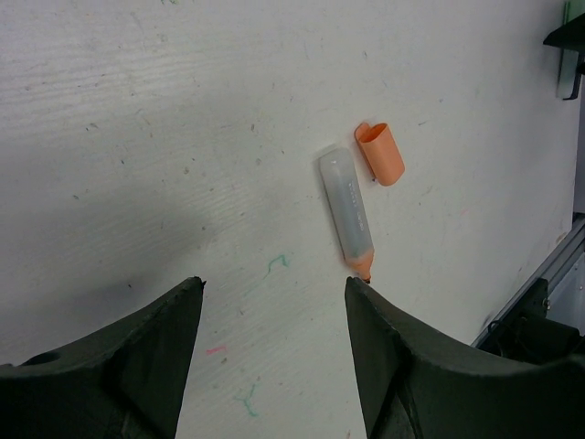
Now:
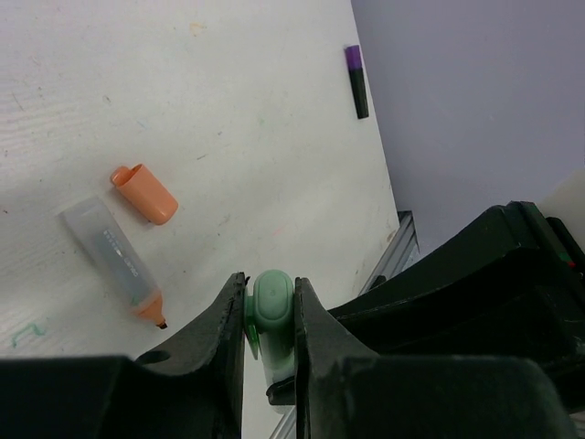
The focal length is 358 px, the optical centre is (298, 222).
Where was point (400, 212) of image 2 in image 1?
[574, 213]
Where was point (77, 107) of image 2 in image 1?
[343, 60]
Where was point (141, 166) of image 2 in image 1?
[385, 127]
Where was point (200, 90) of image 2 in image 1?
[435, 52]
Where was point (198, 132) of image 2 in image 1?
[425, 96]
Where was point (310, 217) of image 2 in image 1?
[494, 201]
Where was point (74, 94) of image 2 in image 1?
[343, 47]
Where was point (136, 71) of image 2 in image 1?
[390, 28]
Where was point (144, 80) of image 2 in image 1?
[395, 38]
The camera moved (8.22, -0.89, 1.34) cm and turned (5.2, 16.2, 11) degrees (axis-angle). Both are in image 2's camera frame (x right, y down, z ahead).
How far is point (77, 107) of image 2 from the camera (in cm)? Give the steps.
In image 1: (343, 60)
Lens distortion: small
Corrected for the turn = (343, 60) rotated by (-5.2, -16.2, -11) degrees = (214, 100)
Parallax in x = 214 - 77 = 137 px
Pixels from centre = 214 - 298 = -84 px
Depth = (focal length * move right - pixels from centre * move ahead) / parallax = (358 * 8.22 - (-84) * 1.34) / 137 = (2942.76 - (-112.56)) / 137 = 3055.32 / 137 = 22.3 cm
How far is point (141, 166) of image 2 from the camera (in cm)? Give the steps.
In image 1: (385, 127)
Lens distortion: small
Corrected for the turn = (385, 127) rotated by (-5.2, -16.2, -11) degrees = (266, 158)
Parallax in x = 266 - 141 = 125 px
Pixels from centre = 266 - 298 = -32 px
Depth = (focal length * move right - pixels from centre * move ahead) / parallax = (358 * 8.22 - (-32) * 1.34) / 125 = (2942.76 - (-42.88)) / 125 = 2985.64 / 125 = 23.9 cm
